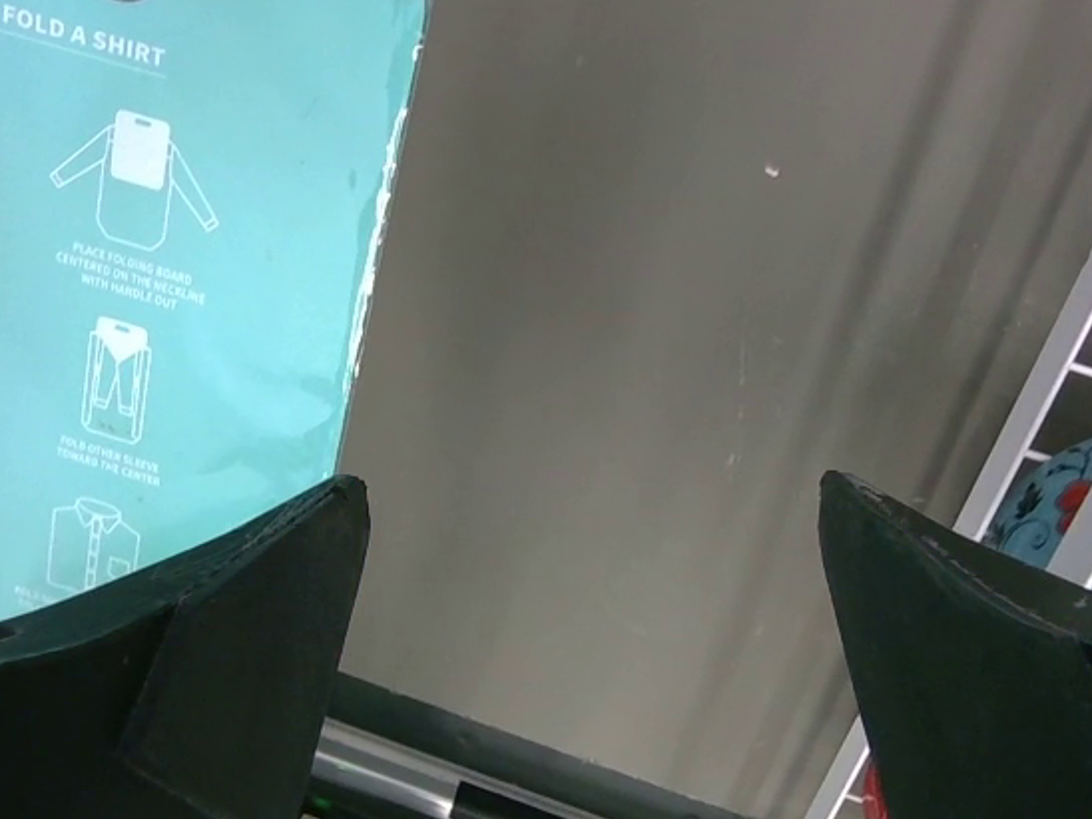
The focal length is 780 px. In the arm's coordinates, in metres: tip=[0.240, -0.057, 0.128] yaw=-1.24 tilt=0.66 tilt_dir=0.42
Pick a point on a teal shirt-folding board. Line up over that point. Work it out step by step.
Teal shirt-folding board: at (164, 166)
Spot straight below the gripper: (616, 377)
Offset right in the picture: about -0.152 m
Offset up in the picture: about 0.070 m
Picture right, in the arm's axes = (cos(yaw), sin(yaw)) = (cos(-1.24), sin(-1.24)) = (0.325, -0.946)
Picture up, in the arm's axes = (-sin(yaw), cos(yaw)) = (0.946, 0.325)
Move = offset right * picture right + offset up * picture up = -0.152 * (0.325, -0.946) + 0.070 * (0.946, 0.325) = (0.017, 0.167) m
New position = tip + move = (0.240, -0.057) + (0.017, 0.167) = (0.257, 0.110) m
Length of the move = sqrt(0.017^2 + 0.167^2) = 0.168 m
Already lined up (within 0.02 m)? 0.168 >= 0.02, so no
